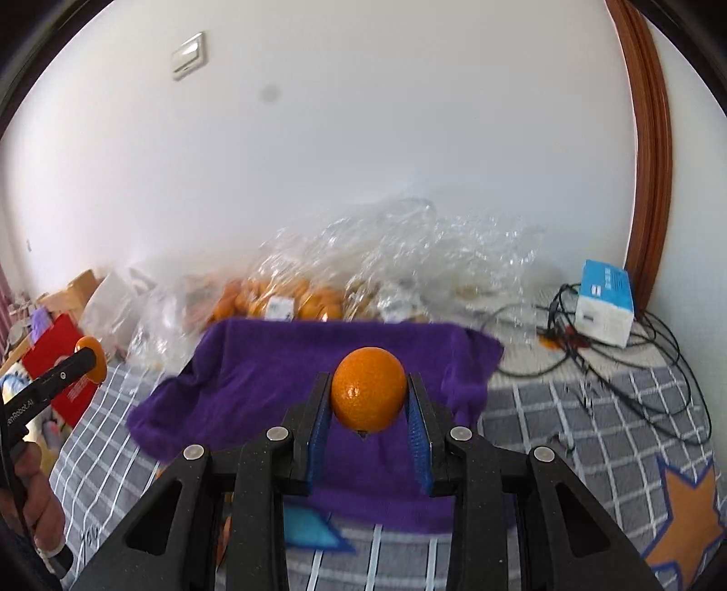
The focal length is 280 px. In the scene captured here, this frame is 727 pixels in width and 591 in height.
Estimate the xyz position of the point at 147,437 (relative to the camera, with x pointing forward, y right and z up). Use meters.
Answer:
(0.206, -0.237, -0.136)

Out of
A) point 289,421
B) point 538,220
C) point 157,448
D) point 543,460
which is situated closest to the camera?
point 543,460

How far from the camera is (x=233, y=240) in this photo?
19.16 inches

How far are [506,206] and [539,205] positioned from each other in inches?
2.32

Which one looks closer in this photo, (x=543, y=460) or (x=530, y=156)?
(x=543, y=460)

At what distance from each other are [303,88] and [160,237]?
0.466 meters

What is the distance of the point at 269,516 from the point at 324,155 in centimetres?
44.4

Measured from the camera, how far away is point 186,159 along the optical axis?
0.402 m

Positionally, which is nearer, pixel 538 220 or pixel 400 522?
pixel 400 522

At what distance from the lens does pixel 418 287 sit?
1.193 ft

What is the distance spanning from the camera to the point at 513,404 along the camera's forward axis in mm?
240

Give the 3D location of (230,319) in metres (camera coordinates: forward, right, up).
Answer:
(0.378, -0.205, -0.015)

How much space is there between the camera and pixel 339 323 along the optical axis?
0.340 metres

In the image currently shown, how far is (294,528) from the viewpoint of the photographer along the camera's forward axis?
0.559ft

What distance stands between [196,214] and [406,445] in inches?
21.71

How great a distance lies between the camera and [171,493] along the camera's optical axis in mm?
46

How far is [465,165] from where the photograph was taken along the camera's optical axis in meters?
0.360
